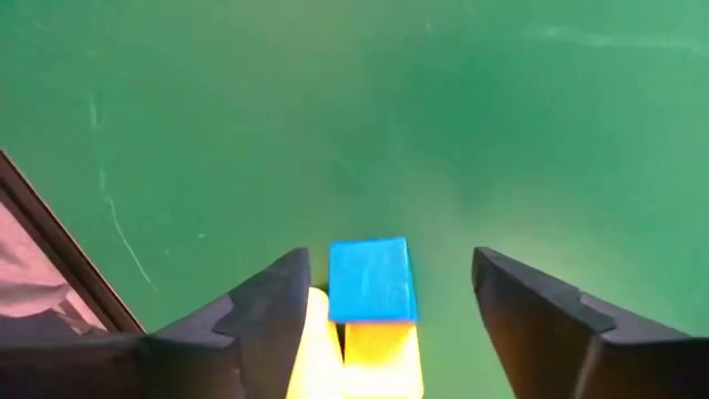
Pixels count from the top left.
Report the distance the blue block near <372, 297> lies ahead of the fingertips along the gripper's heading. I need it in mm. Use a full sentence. Along where the gripper points, the separation between its tips and the blue block near <372, 297> is 15 mm.
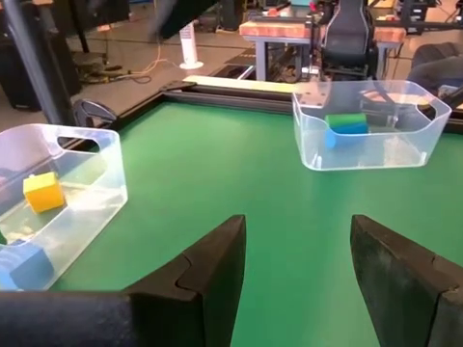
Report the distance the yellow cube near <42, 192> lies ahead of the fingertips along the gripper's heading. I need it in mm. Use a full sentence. Along where the gripper points, the separation between its tips and the yellow cube near <42, 192> is 219 mm.
